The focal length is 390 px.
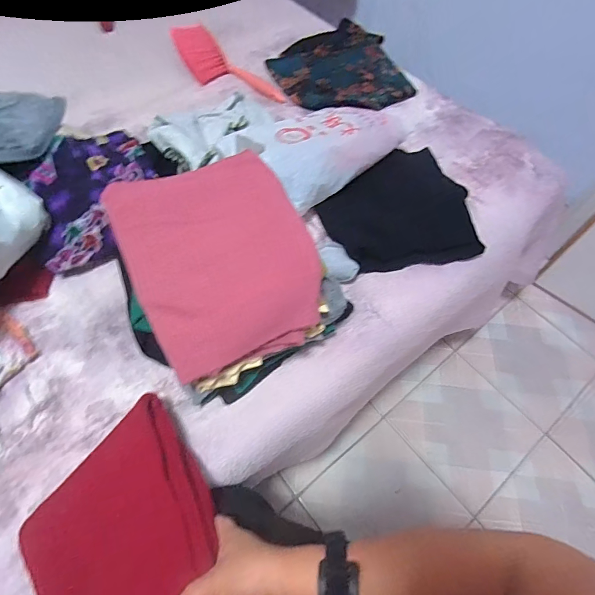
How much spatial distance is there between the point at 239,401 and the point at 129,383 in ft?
0.548

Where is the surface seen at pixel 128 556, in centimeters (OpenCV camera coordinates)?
(-18.1, 27.8, 41.7)

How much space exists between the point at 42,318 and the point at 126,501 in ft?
1.160

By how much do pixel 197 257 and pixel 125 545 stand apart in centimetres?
34.0

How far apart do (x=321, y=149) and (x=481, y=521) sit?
2.909 feet

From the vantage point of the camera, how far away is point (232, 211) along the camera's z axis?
0.546m

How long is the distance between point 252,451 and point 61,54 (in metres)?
1.153

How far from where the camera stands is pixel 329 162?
71.1 centimetres

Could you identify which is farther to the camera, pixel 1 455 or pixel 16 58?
pixel 16 58

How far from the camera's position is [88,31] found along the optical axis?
1.109 meters

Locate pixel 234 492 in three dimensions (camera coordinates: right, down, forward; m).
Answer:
(-0.088, 0.273, 0.543)

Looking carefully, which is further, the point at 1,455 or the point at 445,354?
the point at 445,354

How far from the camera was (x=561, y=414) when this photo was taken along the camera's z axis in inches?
39.73

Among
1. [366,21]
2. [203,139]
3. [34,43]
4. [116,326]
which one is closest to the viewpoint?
[116,326]

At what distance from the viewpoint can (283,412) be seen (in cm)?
58.9

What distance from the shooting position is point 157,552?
41.5 cm

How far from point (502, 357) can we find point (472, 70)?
1.506m

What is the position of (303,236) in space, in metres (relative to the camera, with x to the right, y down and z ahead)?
(0.008, -0.088, 0.558)

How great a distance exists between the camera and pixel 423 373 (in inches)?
41.31

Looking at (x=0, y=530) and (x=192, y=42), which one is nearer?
(x=0, y=530)

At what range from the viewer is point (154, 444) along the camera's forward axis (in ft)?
1.553

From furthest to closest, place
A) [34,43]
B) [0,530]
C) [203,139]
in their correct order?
[34,43] → [203,139] → [0,530]

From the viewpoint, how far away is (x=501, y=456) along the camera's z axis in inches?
37.69
